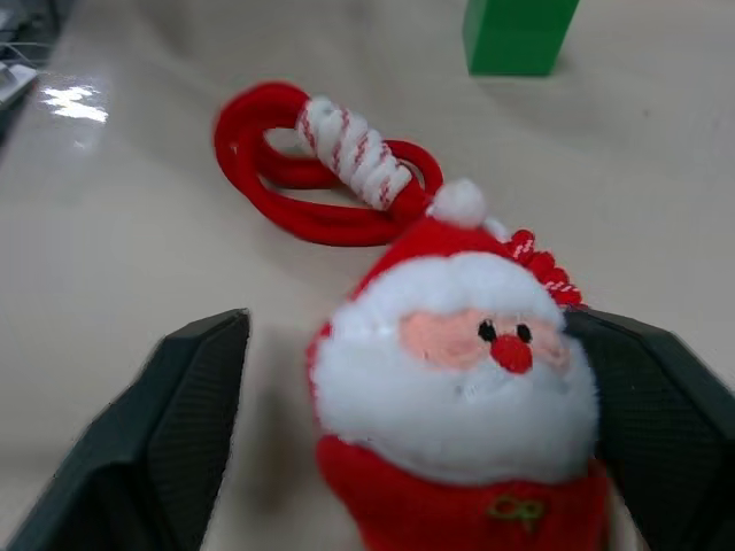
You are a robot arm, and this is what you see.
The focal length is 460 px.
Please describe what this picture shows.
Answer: A red-and-white plush Santa toy with a red cord is positioned between two dark gripper fingers above a pale, glossy surface, with a green block in the background.
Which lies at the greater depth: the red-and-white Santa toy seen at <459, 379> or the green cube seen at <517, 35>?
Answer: The green cube
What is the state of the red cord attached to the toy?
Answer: Looped
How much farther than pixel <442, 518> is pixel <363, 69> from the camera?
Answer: Roughly 91 mm
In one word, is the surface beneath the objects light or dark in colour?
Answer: Light
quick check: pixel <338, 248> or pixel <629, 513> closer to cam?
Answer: Pixel <629, 513>
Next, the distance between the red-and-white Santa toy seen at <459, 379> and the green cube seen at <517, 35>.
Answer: Roughly 130 mm
